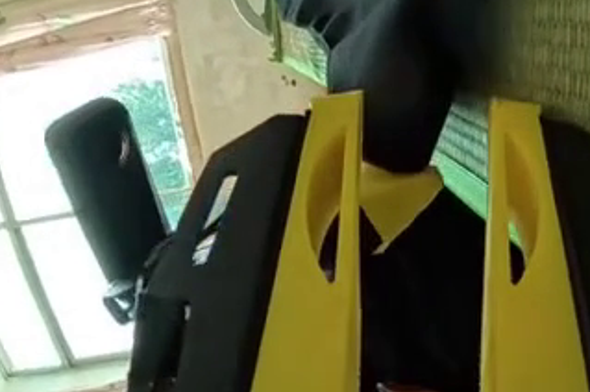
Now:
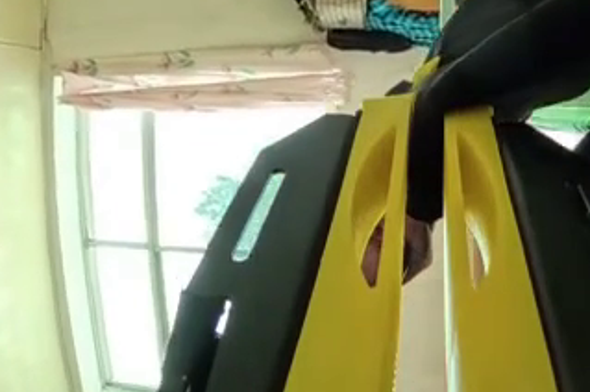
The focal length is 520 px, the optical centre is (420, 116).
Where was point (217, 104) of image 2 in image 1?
[38, 59]
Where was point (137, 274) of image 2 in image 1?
[5, 256]
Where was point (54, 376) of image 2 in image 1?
out of view
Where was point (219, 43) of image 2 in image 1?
out of view
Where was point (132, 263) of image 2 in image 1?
out of view
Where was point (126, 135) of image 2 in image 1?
out of view
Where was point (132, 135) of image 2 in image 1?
out of view
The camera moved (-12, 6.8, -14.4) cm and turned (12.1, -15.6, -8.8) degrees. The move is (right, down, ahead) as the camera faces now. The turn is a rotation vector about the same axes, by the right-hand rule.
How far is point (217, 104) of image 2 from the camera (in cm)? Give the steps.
Same point in image 1: (38, 59)
Lens distortion: too large to triangulate
Estimated depth ≈ 347.5 cm
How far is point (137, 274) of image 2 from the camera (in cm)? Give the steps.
Same point in image 1: (5, 256)
Lens distortion: too large to triangulate
Estimated depth ≈ 390.5 cm
